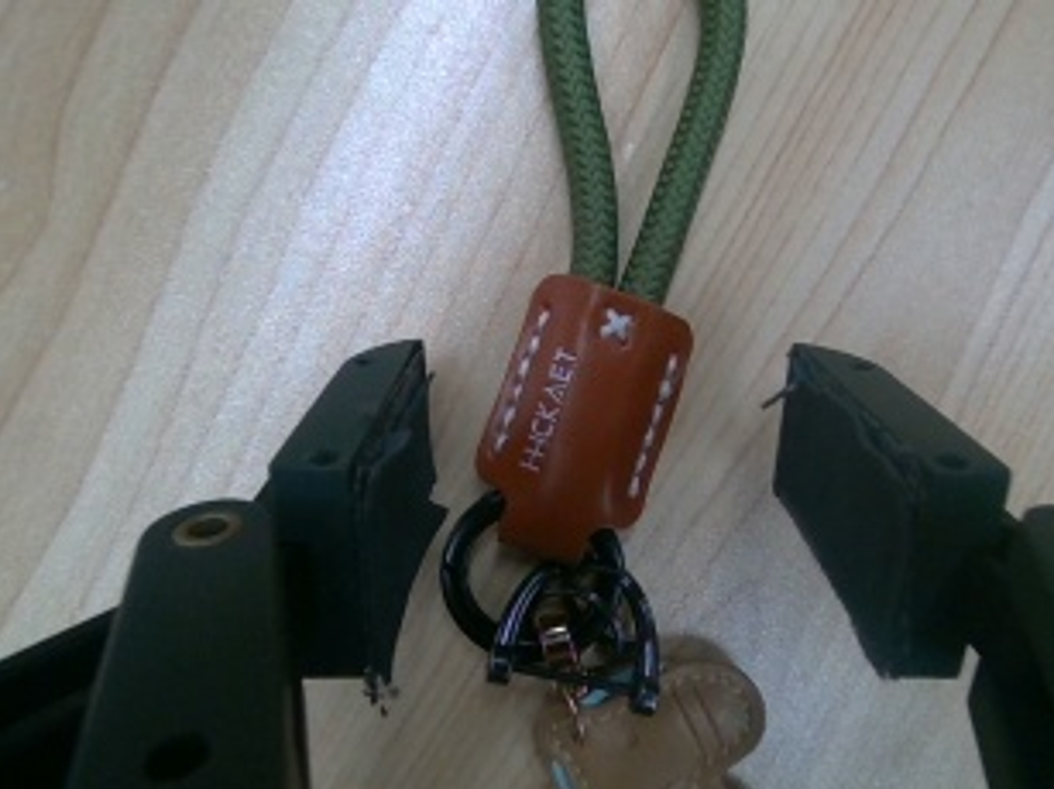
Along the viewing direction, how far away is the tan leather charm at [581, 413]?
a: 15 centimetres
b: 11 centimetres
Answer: b
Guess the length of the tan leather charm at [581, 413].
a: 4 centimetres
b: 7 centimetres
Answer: a
